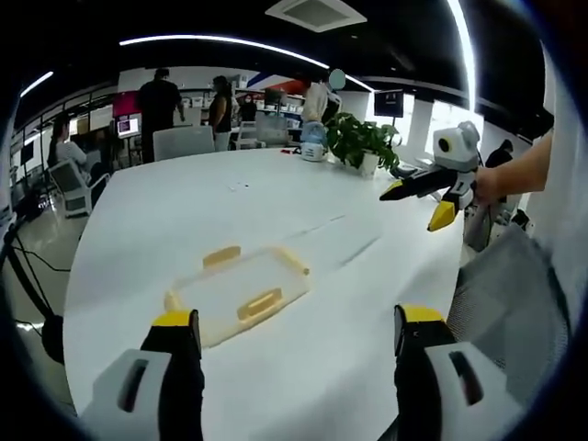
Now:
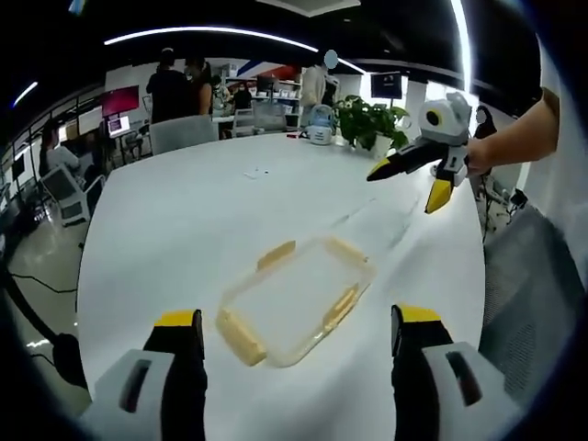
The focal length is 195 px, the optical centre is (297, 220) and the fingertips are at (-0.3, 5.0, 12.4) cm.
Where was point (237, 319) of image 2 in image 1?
[179, 302]
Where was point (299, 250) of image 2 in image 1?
[248, 255]
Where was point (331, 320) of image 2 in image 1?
[247, 316]
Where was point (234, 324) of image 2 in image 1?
[176, 306]
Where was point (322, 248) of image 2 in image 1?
[271, 256]
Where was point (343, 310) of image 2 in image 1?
[262, 311]
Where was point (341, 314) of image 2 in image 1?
[261, 314]
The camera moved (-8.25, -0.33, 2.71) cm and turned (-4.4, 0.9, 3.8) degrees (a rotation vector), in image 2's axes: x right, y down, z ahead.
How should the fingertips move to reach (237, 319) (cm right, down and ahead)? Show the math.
Match in image 1: (179, 302)
Lens distortion: too large to triangulate
Depth ≈ 16.4 cm
Right of the camera ≈ -5.8 cm
Down from the camera ≈ 9.5 cm
Offset = (right, down, depth) - fingertips = (-5.8, 9.5, 16.4) - (-0.3, 5.0, 12.4) = (-5.5, 4.5, 4.0) cm
Between the fingers? no
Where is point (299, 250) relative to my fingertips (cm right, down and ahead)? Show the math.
Match in image 1: (248, 255)
Lens distortion: small
With the camera's turn undone = (248, 255) rotated by (4.4, -0.9, -3.8) degrees = (247, 243)
Parallax in x = 247 - 299 = -52 px
Pixels from centre = 247 - 297 = -50 px
Depth = (focal length · move right - pixels from centre · move ahead) / parallax = (195 · (-8.25) - (-50) · 2.71) / (-52) = (-1608.75 - (-135.5)) / (-52) = -1473.25 / (-52) = 28.3 cm
Right of the camera = (x - centre x) · depth / focal length = (299 - 297) · 28.3 / 195 = 0.3 cm
Down from the camera = (y - centre y) · depth / focal length = (250 - 220) · 28.3 / 195 = 4.4 cm
Offset = (right, down, depth) - fingertips = (0.3, 4.4, 28.3) - (-0.3, 5.0, 12.4) = (0.6, -0.6, 15.9) cm
Between the fingers? no
